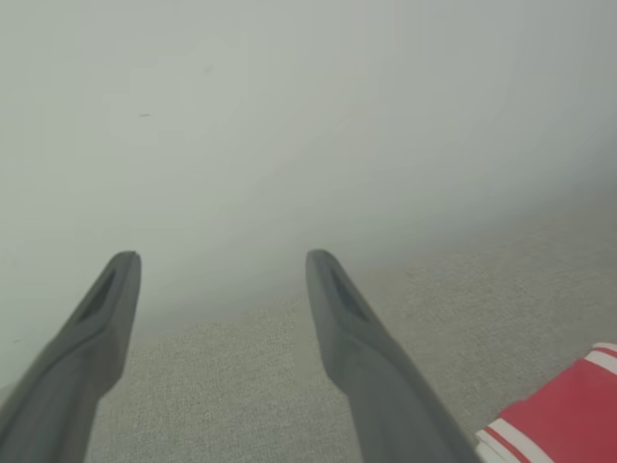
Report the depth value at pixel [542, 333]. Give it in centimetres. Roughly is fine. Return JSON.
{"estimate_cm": 30}

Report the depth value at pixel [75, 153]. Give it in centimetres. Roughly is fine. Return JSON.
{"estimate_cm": 40}

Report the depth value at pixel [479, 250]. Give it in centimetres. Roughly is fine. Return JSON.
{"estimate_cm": 41}

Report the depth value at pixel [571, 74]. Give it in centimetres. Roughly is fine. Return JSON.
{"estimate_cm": 50}

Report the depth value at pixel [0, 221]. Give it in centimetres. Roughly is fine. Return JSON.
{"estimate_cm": 41}

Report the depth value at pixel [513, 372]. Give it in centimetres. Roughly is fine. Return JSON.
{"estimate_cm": 28}

